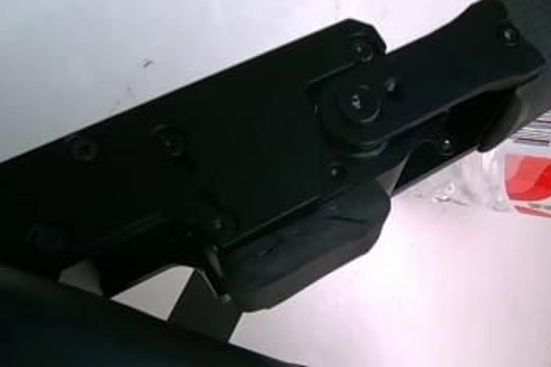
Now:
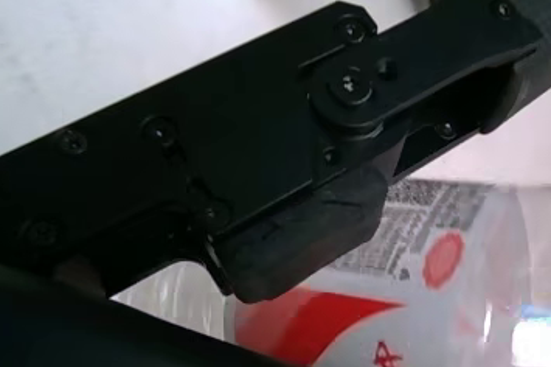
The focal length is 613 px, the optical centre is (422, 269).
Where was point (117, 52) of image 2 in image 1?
out of view
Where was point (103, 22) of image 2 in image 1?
out of view
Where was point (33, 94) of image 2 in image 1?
out of view
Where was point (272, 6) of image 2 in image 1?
out of view
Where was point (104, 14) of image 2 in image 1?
out of view
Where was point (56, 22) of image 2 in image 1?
out of view
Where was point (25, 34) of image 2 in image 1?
out of view
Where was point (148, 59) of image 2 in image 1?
out of view
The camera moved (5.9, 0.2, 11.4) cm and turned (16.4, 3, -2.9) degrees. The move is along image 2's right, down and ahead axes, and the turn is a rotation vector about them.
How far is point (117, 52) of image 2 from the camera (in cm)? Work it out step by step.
Match in image 1: out of view, so can't triangulate
Depth ≈ 15.4 cm
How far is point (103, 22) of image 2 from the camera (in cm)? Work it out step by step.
Match in image 1: out of view, so can't triangulate
Depth ≈ 15.0 cm
